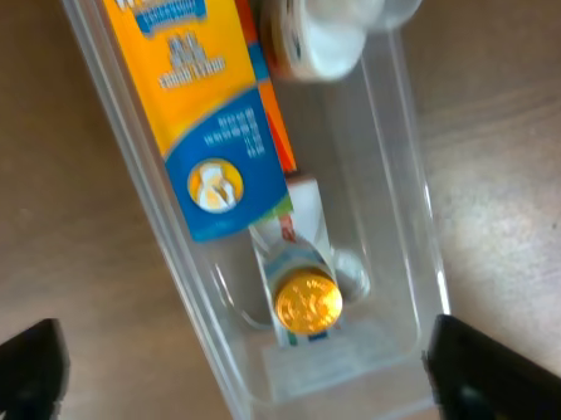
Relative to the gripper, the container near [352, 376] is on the right.
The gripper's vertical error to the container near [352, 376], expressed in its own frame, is 15.5 cm down.
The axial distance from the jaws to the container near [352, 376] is 11.9 cm.
